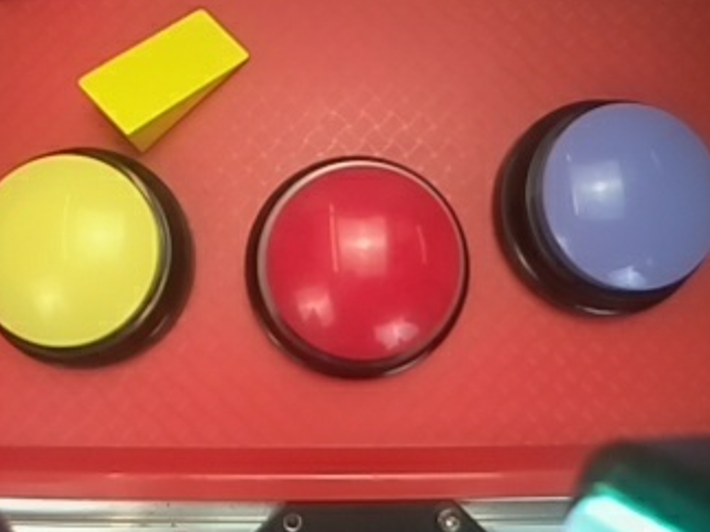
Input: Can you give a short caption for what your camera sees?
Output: Three dome buttons and a yellow block on red
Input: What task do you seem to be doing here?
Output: Possibly pressing buttons or moving a block
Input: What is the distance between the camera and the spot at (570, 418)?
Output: 29.8 cm
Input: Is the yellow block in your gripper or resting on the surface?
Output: Resting on the surface
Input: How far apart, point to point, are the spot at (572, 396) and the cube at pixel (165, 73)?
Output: 20.9 cm
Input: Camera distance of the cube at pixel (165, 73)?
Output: 28.3 cm
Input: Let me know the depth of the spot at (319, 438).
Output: 28.7 cm
